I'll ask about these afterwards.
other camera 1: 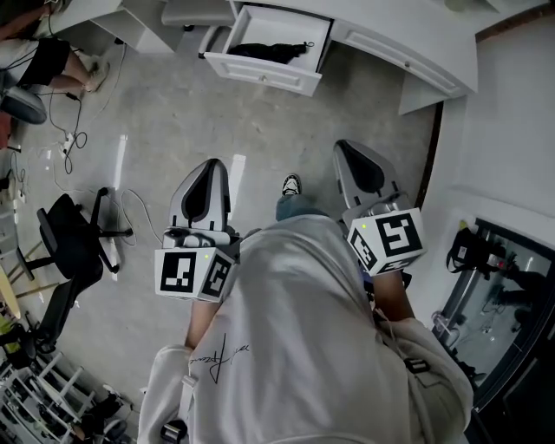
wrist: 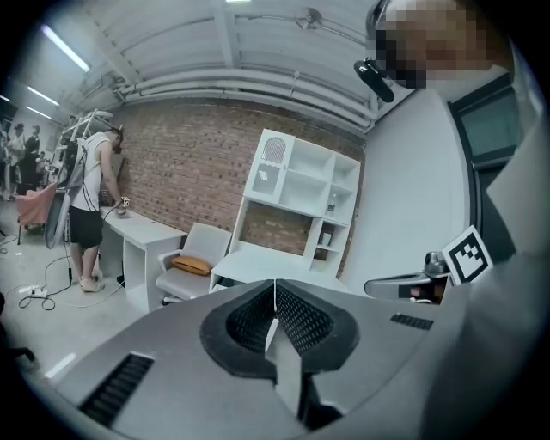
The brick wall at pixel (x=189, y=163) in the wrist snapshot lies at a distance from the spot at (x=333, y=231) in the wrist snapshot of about 1.8 metres.
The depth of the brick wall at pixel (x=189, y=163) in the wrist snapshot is 1.3 metres.
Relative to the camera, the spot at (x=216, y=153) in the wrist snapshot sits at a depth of 1.3 metres.
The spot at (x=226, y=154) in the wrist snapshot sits 1.4 metres from the camera.
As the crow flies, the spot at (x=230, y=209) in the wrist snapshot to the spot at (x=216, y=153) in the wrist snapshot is 0.7 metres.
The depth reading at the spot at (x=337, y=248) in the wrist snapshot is 1.2 metres.
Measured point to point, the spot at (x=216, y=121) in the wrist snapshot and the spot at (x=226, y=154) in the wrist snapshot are 0.5 metres apart.
